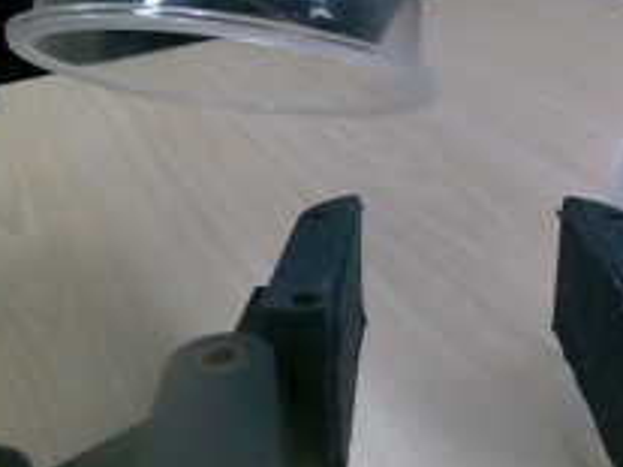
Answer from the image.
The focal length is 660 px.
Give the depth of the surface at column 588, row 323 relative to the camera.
0.09 meters
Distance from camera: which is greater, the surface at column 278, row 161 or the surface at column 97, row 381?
The surface at column 278, row 161
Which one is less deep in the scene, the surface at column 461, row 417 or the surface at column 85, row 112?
The surface at column 461, row 417
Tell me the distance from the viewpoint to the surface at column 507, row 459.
0.20 meters
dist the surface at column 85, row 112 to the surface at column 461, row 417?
0.30 meters
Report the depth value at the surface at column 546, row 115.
0.38 meters
